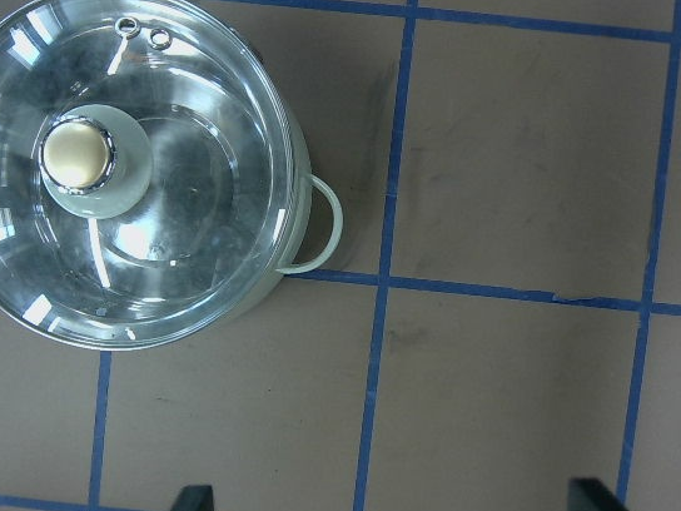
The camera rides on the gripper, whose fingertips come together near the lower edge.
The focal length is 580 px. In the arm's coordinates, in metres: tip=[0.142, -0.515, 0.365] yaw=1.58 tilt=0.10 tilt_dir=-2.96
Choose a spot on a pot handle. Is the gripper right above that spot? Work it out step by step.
Pot handle: at (303, 267)
Going straight down, the gripper lands at: (365, 344)
Offset right in the image: about -0.050 m
Offset up in the image: about 0.069 m
Image right, in the arm's axes = (cos(yaw), sin(yaw)) = (cos(1.58), sin(1.58)) = (-0.009, 1.000)
Image up, in the arm's axes = (-sin(yaw), cos(yaw)) = (-1.000, -0.009)
Move = offset right * image right + offset up * image up = -0.050 * (-0.009, 1.000) + 0.069 * (-1.000, -0.009) = (-0.069, -0.051) m
Goal = tip + move = (0.142, -0.515) + (-0.069, -0.051) = (0.073, -0.566) m
Length of the move = sqrt((-0.069)^2 + (-0.051)^2) = 0.086 m
Lined up (within 0.02 m)? 0.086 >= 0.02, so no
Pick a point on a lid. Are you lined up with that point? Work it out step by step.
Lid: at (117, 194)
Going straight down, the gripper lands at: (365, 344)
Offset right in the image: about -0.148 m
Offset up in the image: about 0.111 m
Image right, in the arm's axes = (cos(yaw), sin(yaw)) = (cos(1.58), sin(1.58)) = (-0.009, 1.000)
Image up, in the arm's axes = (-sin(yaw), cos(yaw)) = (-1.000, -0.009)
Move = offset right * image right + offset up * image up = -0.148 * (-0.009, 1.000) + 0.111 * (-1.000, -0.009) = (-0.110, -0.149) m
Goal = tip + move = (0.142, -0.515) + (-0.110, -0.149) = (0.032, -0.664) m
Length of the move = sqrt((-0.110)^2 + (-0.149)^2) = 0.185 m
Lined up (within 0.02 m)? 0.185 >= 0.02, so no
